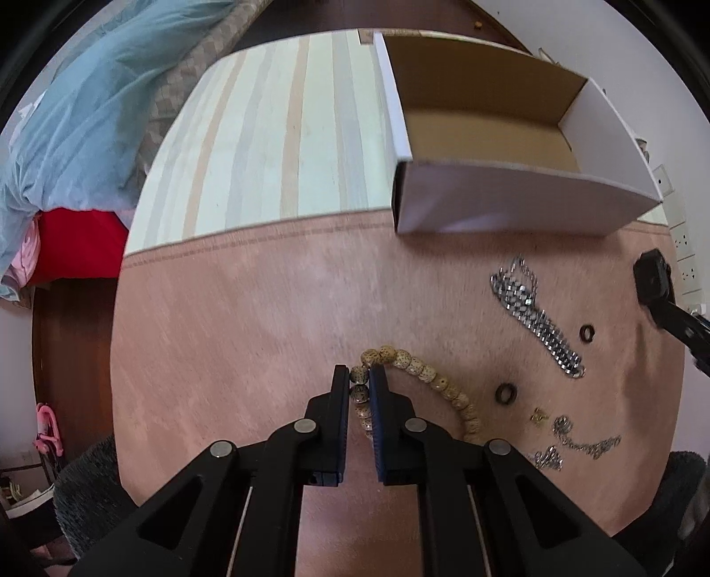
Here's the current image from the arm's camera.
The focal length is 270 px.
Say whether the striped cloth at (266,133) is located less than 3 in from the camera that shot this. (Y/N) N
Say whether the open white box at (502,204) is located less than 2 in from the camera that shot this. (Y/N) N
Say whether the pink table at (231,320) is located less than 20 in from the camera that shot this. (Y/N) Y
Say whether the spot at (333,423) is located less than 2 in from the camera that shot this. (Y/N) N
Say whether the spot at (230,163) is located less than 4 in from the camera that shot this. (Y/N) N
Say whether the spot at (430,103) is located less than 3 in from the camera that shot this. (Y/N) N
